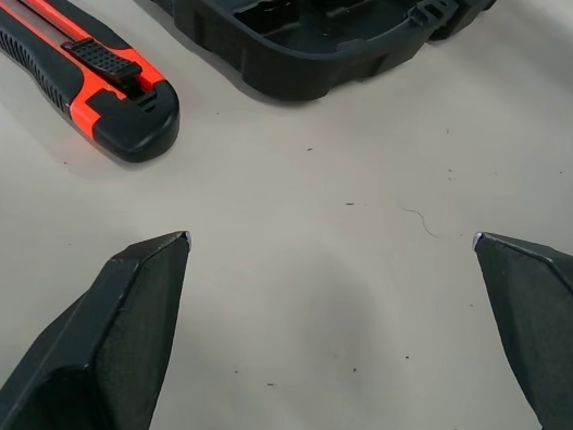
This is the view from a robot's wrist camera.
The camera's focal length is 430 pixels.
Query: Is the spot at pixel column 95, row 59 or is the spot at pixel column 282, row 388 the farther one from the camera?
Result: the spot at pixel column 95, row 59
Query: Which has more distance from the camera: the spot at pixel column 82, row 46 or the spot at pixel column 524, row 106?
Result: the spot at pixel column 524, row 106
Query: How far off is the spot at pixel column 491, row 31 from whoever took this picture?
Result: approximately 27 cm
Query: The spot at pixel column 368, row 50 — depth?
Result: approximately 18 cm
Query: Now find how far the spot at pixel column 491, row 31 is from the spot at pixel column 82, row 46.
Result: approximately 24 cm
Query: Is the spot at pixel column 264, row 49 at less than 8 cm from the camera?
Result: no
